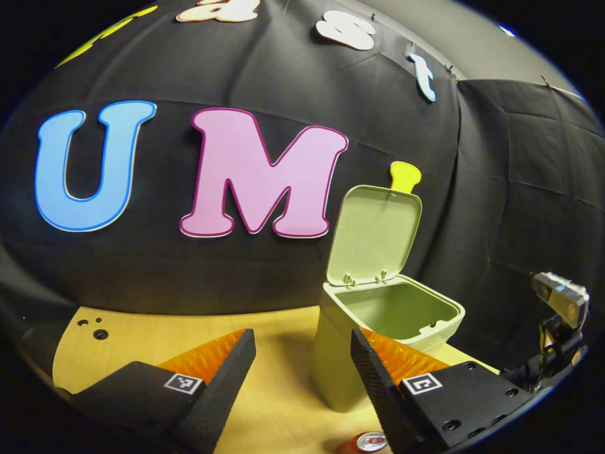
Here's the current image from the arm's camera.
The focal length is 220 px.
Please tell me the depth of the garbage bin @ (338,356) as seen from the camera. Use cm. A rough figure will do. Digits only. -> 28
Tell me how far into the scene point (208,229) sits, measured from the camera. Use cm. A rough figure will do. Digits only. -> 44
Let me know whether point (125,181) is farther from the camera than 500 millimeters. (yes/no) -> no
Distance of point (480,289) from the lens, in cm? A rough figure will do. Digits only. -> 63
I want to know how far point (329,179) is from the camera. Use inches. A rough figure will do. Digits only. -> 20
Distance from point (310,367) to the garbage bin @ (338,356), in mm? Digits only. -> 179
